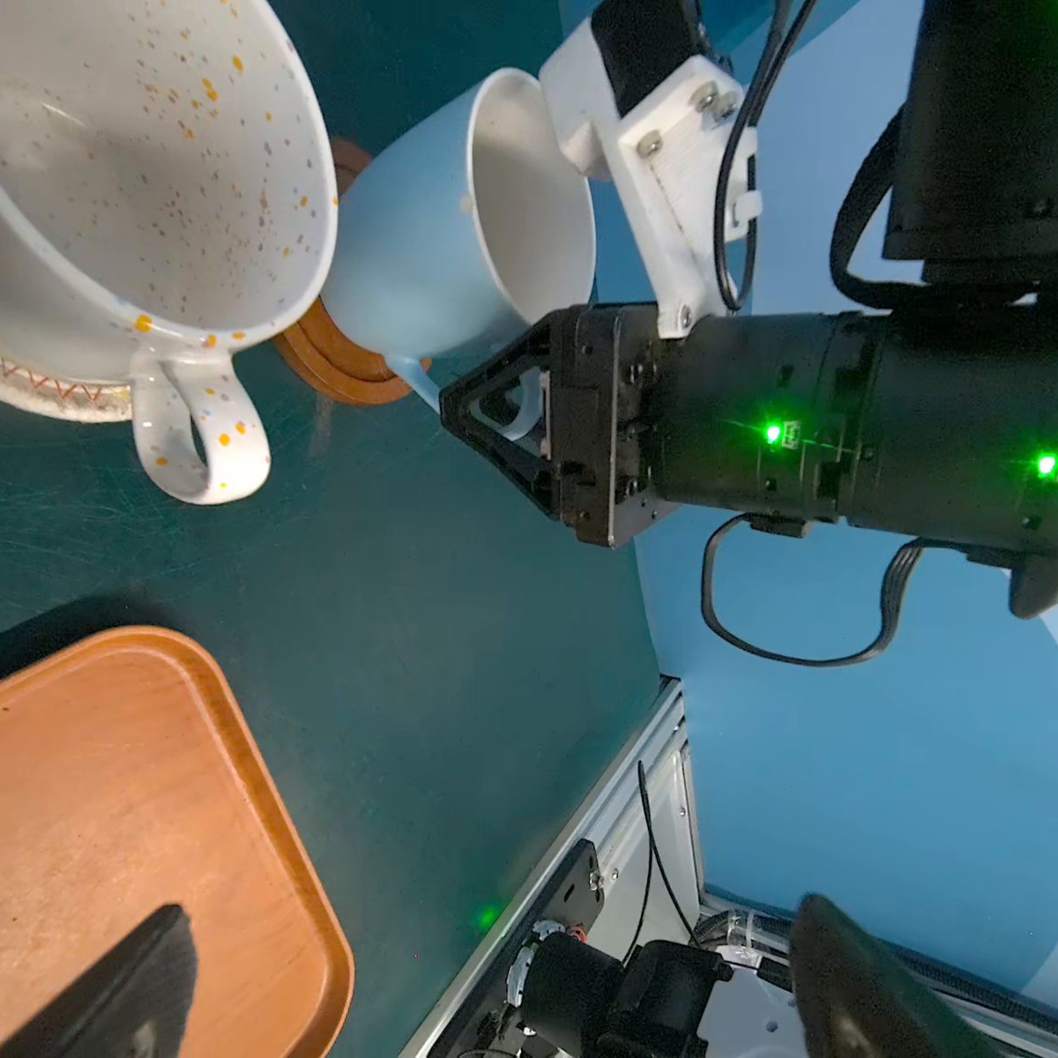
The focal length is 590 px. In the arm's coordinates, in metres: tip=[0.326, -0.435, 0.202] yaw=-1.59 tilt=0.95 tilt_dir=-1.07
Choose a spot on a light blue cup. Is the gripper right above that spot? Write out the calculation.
Light blue cup: at (465, 251)
Going straight down, the gripper lands at: (85, 719)
Gap right in the image: about 0.081 m
Gap up in the image: about 0.149 m
Image right, in the arm's axes = (cos(yaw), sin(yaw)) = (cos(-1.59), sin(-1.59)) = (-0.019, -1.000)
Image up, in the arm's axes = (-sin(yaw), cos(yaw)) = (1.000, -0.019)
Move = gap right * image right + gap up * image up = 0.081 * (-0.019, -1.000) + 0.149 * (1.000, -0.019) = (0.147, -0.084) m
Target = tip + move = (0.326, -0.435) + (0.147, -0.084) = (0.473, -0.519) m
Distance to move = sqrt(0.147^2 + (-0.084)^2) = 0.169 m
Lined up (within 0.02 m)? 0.169 >= 0.02, so no
